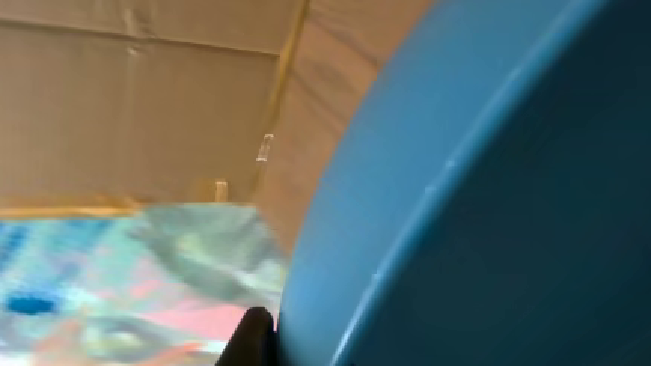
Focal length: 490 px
The estimated depth of the surface at <366, 160> from the camera is 2.9 inches.
The z-distance from the camera to the surface at <284, 214> is 23.2 inches.
The camera sees the surface at <83, 332> at a depth of 26.4 inches.
The surface at <385, 94> sits 3.1 inches from the camera.
The distance from the camera to the surface at <139, 74> comes out to 19.1 inches.
The vector from the surface at <284, 214> to the surface at <385, 94> has a length of 20.3 inches.
